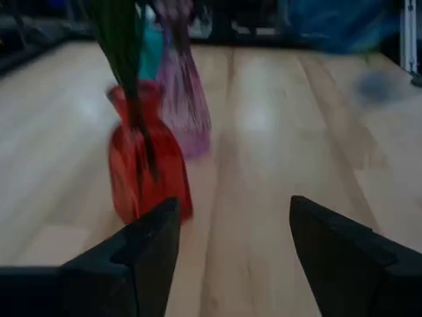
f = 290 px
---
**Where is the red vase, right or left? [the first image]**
left

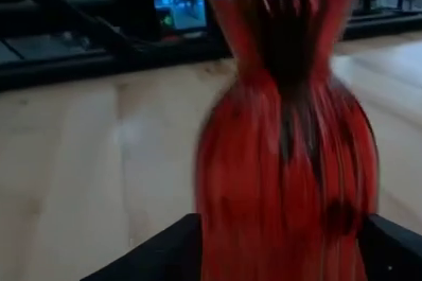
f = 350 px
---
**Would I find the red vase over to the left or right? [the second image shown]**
right

